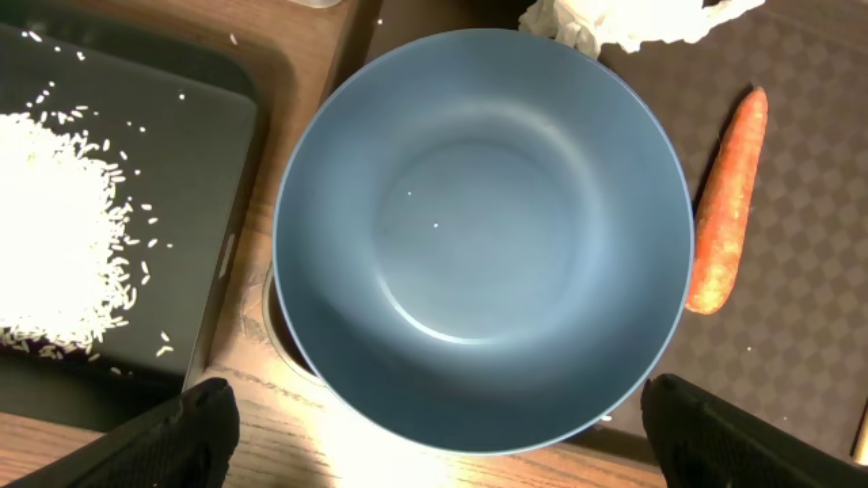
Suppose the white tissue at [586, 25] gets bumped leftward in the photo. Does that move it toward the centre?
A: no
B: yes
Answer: B: yes
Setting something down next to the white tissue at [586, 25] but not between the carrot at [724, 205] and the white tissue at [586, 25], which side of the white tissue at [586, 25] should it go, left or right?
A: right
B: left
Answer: B: left
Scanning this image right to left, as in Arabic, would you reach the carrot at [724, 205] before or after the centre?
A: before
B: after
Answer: A: before
